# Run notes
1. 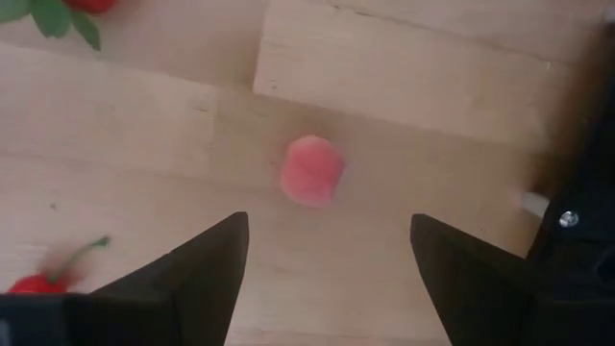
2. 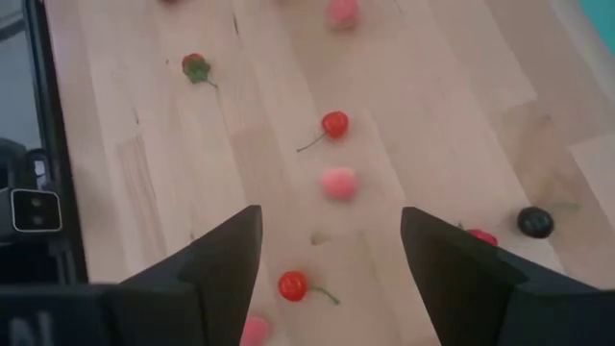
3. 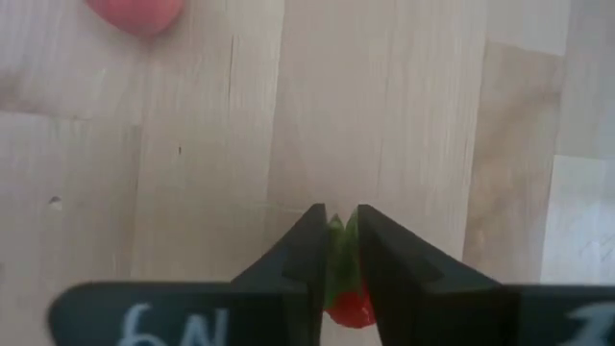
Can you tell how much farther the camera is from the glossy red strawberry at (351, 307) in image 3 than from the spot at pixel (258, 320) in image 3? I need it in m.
Approx. 0.067 m

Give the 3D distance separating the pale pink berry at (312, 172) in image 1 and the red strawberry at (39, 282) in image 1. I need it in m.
Approx. 0.153 m

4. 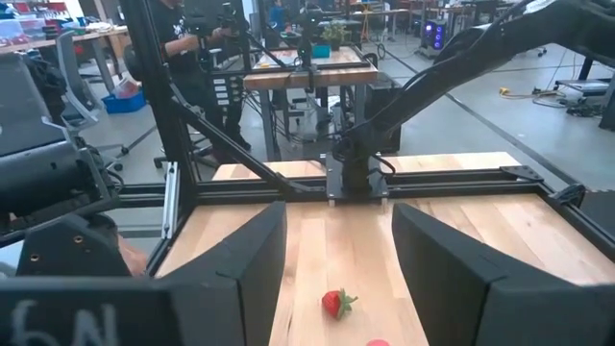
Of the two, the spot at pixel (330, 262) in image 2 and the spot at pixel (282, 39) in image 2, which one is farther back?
The spot at pixel (282, 39) in image 2

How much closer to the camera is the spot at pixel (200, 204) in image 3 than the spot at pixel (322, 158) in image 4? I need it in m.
0.681 m

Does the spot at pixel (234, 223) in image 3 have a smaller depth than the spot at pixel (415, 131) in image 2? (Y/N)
Y

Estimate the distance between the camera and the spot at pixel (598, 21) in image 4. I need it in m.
Approx. 0.304 m

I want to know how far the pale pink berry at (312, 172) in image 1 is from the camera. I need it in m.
Approx. 0.156 m

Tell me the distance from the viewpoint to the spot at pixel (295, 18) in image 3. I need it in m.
Approx. 0.124 m

